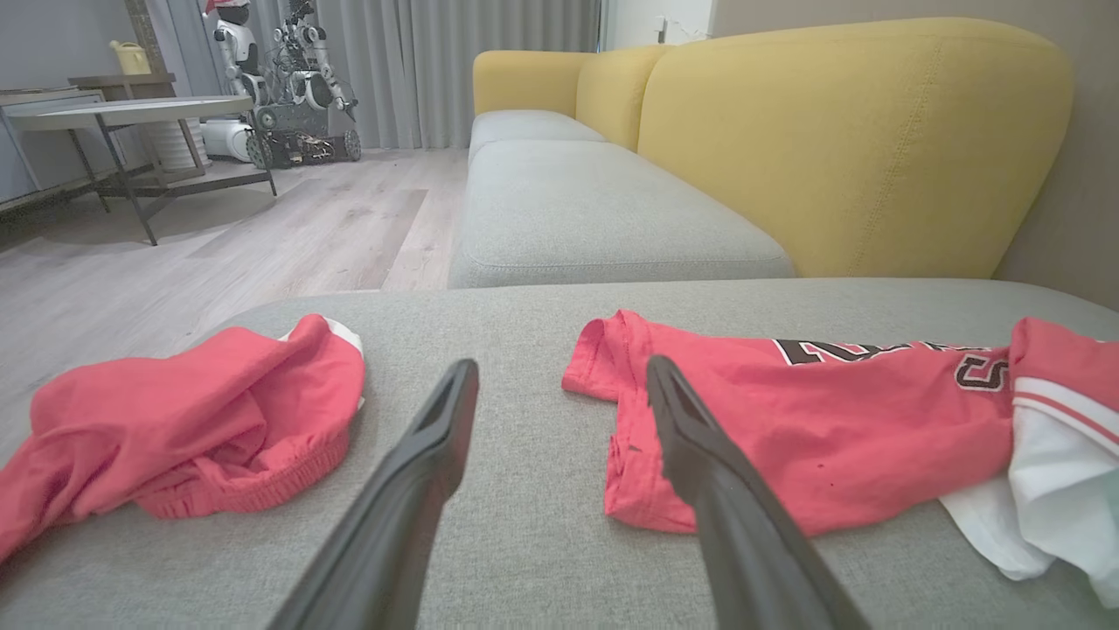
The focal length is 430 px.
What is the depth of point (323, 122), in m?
2.841
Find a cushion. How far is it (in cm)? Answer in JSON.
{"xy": [580, 215], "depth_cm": 72.4}
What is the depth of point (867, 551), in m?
0.210
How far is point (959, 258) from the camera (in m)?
0.639
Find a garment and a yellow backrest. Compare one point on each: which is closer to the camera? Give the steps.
Garment: pixel (196, 434), depth ≈ 21.0 cm
Yellow backrest: pixel (868, 132), depth ≈ 59.7 cm
Depths: 21.0 < 59.7
Closer to the camera: garment
